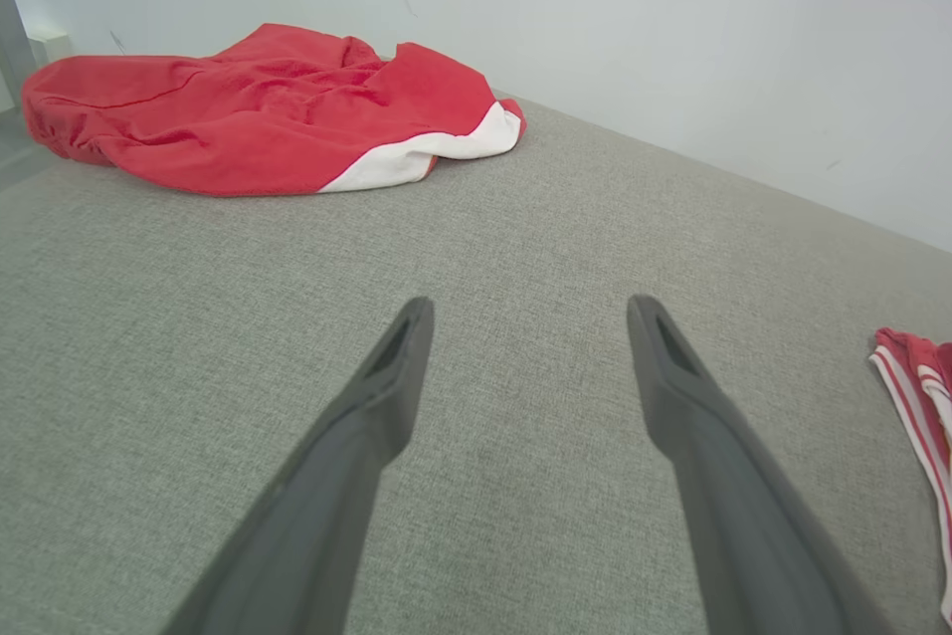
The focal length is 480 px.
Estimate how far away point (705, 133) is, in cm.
62.7
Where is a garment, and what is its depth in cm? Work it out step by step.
Location: (291, 79)
Endpoints: (25, 117), (514, 101)
Size in the image = sqrt((514 - 25)^2 + (117 - 101)^2) = 489 px
Real size: about 32.2 cm
Distance from the camera = focal length * real size / size in the image = 480 * 32.2 / 489 = 31.6 cm
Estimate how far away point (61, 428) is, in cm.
17.7
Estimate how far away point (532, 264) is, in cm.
27.7
